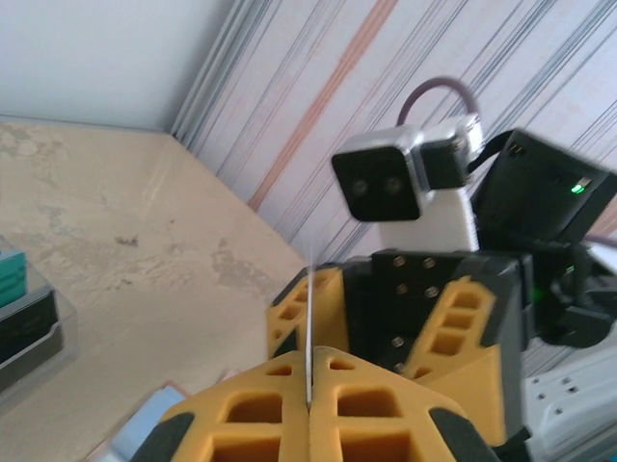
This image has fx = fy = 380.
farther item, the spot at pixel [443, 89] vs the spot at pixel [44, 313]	the spot at pixel [443, 89]
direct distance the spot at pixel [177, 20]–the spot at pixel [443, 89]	21.4 in
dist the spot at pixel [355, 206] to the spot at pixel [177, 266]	14.9 in
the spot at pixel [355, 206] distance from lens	7.8 in
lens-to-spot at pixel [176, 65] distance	32.9 in
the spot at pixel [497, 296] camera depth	5.5 in
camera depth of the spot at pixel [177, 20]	29.7 in
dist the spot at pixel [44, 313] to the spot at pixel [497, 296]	13.2 in
